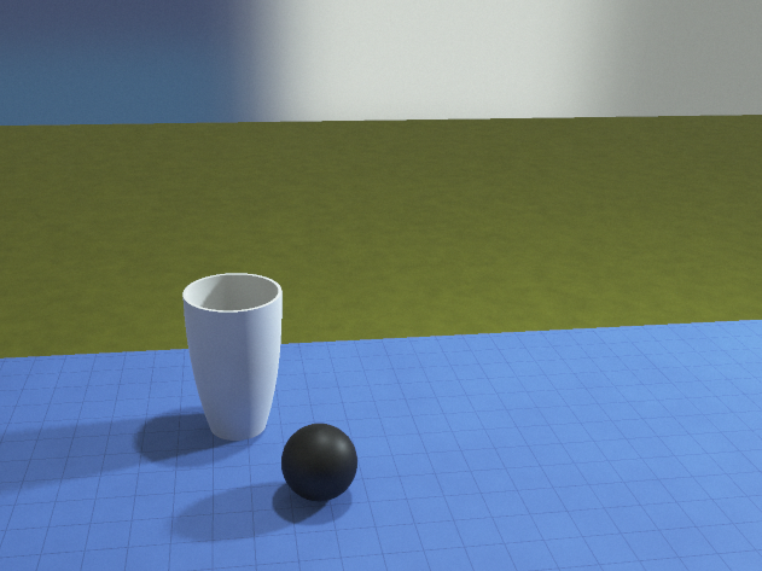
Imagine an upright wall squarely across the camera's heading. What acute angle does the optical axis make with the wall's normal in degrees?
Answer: 23°
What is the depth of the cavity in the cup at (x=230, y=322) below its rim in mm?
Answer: 112 mm
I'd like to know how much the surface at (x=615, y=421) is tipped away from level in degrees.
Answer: 0°
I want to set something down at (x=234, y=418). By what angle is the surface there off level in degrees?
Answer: 78°
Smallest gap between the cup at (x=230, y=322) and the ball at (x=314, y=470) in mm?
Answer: 54 mm
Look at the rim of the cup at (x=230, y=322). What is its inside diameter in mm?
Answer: 67 mm
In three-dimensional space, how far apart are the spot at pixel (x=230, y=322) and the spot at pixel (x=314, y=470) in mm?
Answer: 120 mm
